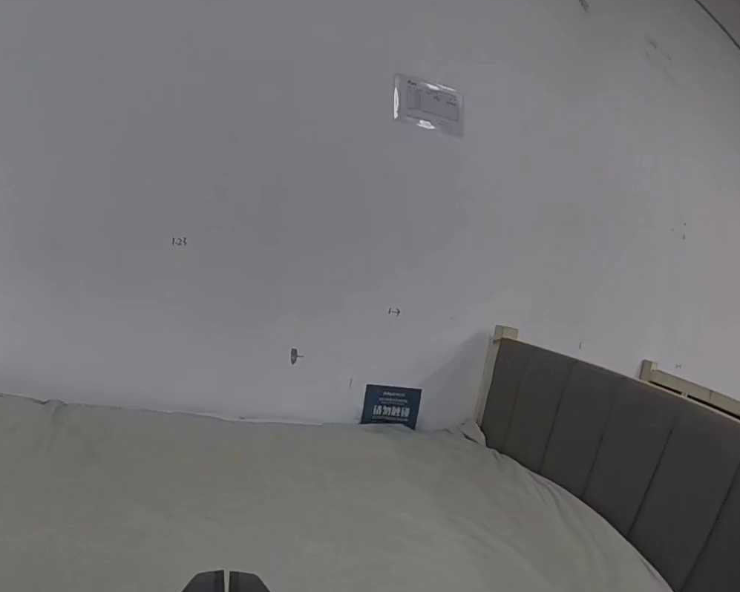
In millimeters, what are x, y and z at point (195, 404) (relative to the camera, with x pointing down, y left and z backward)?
(296, 477, -1064)

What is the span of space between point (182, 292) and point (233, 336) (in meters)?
0.184

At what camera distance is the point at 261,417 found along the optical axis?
1.122 meters

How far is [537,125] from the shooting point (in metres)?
1.373

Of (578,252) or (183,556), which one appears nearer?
(183,556)

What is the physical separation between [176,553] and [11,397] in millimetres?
790

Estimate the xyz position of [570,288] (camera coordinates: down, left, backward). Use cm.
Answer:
(-5.5, -71.1, -142.8)

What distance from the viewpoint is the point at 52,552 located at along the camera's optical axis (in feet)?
1.137

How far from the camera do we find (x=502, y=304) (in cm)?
134.2

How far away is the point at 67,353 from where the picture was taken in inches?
37.25

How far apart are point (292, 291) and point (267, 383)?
0.267 m

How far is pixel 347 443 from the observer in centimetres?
98.2

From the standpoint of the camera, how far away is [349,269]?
1.189 m

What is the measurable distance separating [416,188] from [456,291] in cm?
31.9

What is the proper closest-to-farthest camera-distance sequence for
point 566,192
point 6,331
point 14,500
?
point 14,500 → point 6,331 → point 566,192

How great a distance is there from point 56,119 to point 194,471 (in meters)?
1.051

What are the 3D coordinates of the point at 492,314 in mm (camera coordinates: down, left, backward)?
(44, -390, -1333)

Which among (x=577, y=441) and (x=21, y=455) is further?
(x=577, y=441)

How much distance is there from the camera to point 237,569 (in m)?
0.437

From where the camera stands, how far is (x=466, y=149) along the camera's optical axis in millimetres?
1290

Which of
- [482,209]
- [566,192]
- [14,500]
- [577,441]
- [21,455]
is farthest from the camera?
[566,192]

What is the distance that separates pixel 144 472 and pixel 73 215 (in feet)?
2.499
